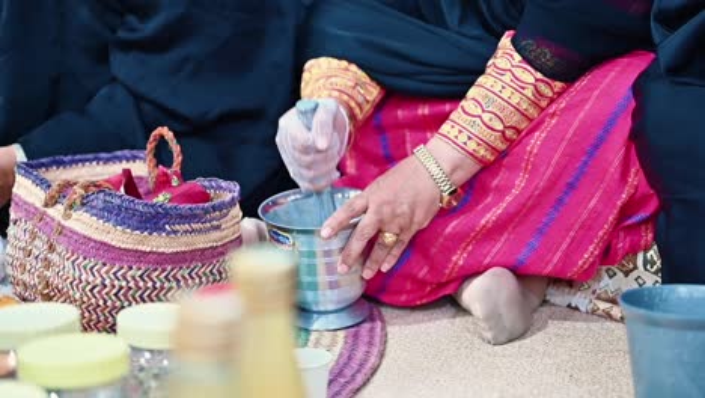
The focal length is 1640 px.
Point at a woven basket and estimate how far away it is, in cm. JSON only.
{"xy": [113, 234], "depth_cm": 193.4}
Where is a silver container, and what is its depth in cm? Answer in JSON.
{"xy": [317, 260], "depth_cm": 202.6}
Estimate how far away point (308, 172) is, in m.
2.041
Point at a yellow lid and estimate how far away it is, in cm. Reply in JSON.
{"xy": [74, 361], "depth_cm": 131.7}
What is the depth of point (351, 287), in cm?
205.4
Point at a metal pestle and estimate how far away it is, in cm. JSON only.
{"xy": [326, 193], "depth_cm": 209.4}
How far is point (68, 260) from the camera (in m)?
1.956
